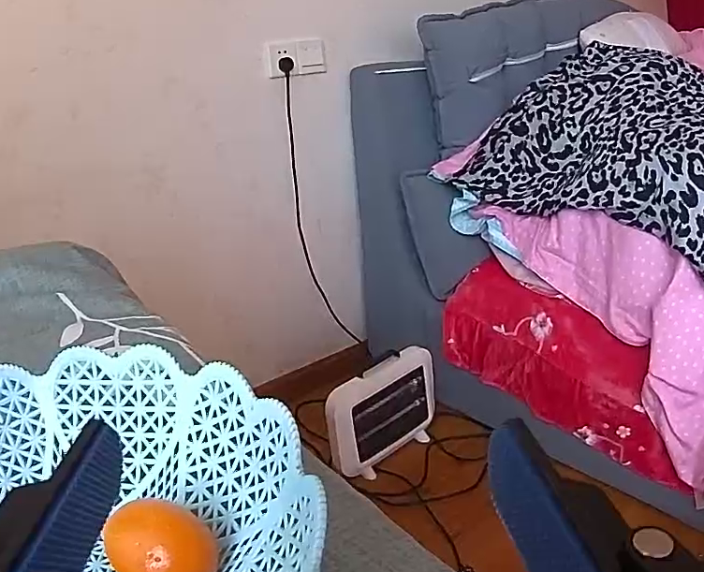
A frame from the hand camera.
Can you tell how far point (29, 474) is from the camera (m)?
0.23 m
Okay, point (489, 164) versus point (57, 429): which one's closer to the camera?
point (57, 429)
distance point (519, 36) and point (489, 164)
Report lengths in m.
0.46 m
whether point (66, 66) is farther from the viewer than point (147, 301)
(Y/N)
N
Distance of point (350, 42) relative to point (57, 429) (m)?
1.40 m
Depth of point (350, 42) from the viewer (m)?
1.44 m
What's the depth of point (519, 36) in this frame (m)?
1.50 m
